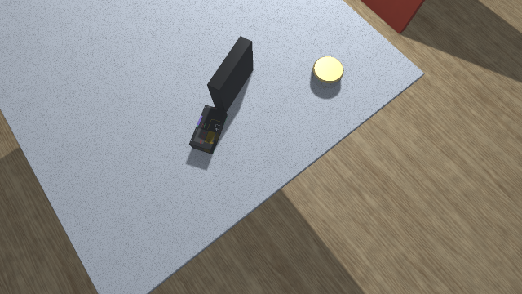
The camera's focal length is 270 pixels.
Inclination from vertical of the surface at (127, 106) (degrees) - 90°
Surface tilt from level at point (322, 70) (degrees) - 0°
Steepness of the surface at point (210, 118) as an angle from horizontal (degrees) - 0°
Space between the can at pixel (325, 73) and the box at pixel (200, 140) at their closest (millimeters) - 259 mm
